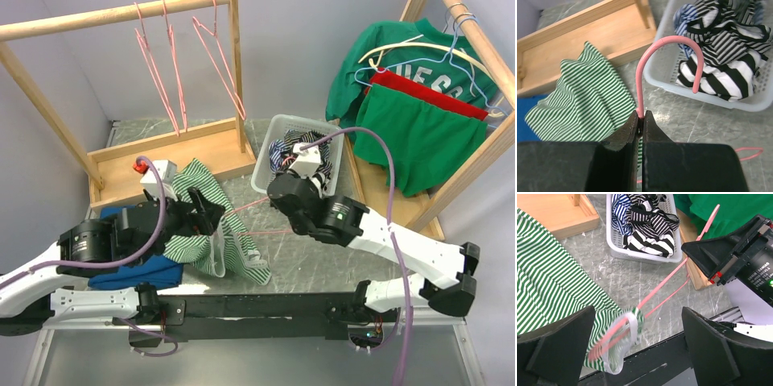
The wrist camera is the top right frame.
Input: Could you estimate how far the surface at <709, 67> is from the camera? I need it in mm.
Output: 339mm.
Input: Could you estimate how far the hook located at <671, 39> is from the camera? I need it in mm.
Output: 97mm.
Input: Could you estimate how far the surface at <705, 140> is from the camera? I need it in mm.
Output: 392mm.
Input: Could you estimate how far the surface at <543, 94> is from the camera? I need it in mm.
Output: 546mm.
